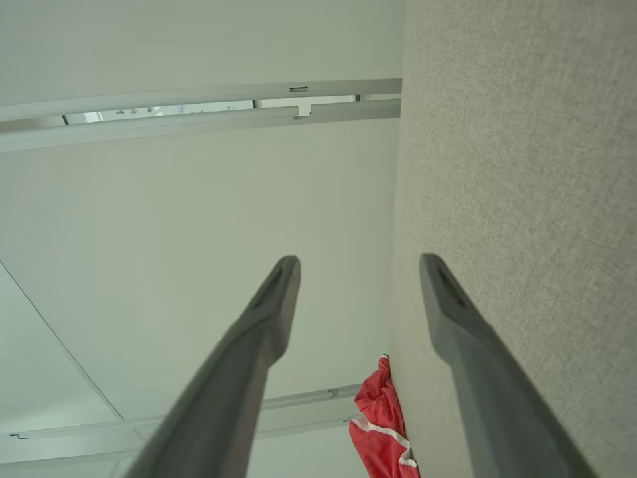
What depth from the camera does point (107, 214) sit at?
0.772 metres

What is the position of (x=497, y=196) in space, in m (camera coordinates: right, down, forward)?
(0.103, -0.024, 0.180)

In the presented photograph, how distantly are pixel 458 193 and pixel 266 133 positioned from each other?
56.0 centimetres

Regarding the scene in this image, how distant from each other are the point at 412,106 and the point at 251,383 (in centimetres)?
32.2

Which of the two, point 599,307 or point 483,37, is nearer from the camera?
point 599,307

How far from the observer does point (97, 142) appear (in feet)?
2.267

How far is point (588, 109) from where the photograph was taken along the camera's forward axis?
11.5 cm

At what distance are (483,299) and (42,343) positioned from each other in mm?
1169

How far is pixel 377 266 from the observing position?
917mm

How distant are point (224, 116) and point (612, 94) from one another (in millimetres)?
682

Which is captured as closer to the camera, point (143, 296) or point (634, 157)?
point (634, 157)

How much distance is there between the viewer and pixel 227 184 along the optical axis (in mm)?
761

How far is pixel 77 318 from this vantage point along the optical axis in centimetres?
91.8

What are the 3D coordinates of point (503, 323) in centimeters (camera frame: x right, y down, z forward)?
(11.1, 5.1, 18.7)

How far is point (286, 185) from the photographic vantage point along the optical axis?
77.4 cm

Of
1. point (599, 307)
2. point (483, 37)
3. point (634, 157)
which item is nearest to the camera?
point (634, 157)

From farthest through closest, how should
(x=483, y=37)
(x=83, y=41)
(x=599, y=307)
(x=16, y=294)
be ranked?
(x=16, y=294) → (x=83, y=41) → (x=483, y=37) → (x=599, y=307)

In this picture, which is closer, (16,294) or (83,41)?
(83,41)

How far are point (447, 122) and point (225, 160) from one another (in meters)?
0.586

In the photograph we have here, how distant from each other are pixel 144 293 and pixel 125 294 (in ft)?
0.159

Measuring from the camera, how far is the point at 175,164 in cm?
72.7

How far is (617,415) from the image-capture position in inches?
4.66

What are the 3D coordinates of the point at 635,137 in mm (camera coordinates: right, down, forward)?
(107, -34, 99)
